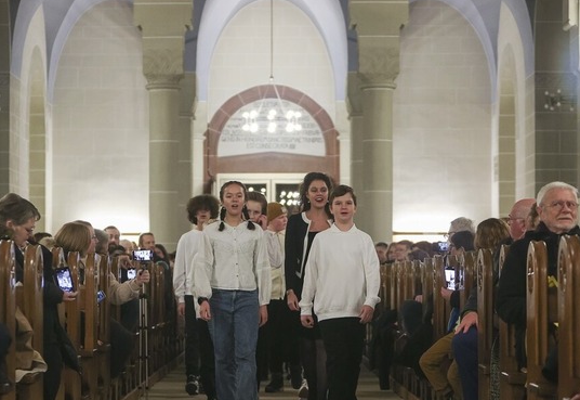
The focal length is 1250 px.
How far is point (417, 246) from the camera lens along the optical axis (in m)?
12.7

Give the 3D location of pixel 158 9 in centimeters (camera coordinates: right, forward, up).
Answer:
(-168, 1602, 243)

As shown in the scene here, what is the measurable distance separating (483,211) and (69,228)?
17314mm

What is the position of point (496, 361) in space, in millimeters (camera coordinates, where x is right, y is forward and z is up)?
(1021, 6212, -799)

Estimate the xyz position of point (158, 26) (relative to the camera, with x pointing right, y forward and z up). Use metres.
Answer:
(-1.68, 16.05, 2.22)

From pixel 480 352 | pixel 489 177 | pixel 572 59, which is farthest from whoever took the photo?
pixel 489 177

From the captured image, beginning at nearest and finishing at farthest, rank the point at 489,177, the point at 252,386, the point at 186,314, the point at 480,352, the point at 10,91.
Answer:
the point at 480,352 < the point at 252,386 < the point at 186,314 < the point at 10,91 < the point at 489,177

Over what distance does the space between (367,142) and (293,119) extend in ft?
28.3

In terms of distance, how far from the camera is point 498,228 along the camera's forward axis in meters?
7.65

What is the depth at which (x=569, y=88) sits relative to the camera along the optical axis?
60.1 ft

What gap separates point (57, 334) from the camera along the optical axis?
6467 mm

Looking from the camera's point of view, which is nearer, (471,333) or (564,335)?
(564,335)

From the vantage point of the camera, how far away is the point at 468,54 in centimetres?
2451

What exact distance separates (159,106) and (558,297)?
12.6 meters

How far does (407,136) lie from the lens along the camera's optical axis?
24.7m

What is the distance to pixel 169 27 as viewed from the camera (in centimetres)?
1607

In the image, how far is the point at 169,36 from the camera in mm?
16131

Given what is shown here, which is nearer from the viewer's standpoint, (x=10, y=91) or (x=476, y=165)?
(x=10, y=91)

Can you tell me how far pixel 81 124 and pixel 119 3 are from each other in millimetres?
2467

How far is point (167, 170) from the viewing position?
16.9 metres

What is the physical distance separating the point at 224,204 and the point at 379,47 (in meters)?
8.17

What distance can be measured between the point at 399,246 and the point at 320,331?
5.77m

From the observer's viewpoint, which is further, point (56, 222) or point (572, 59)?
point (56, 222)
